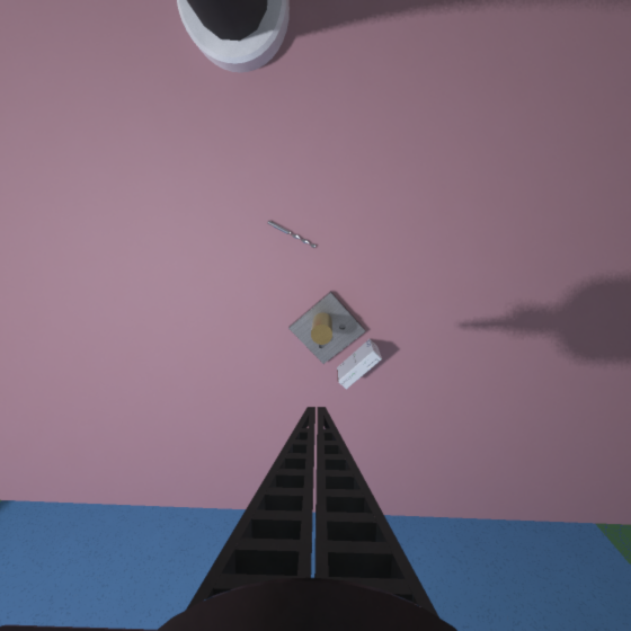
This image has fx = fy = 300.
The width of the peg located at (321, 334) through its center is 22 mm.
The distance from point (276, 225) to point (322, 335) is 122 mm.
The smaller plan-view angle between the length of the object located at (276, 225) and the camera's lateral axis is 27 deg.
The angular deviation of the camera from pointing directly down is 19 deg.
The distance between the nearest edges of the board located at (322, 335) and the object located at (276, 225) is 50 mm.
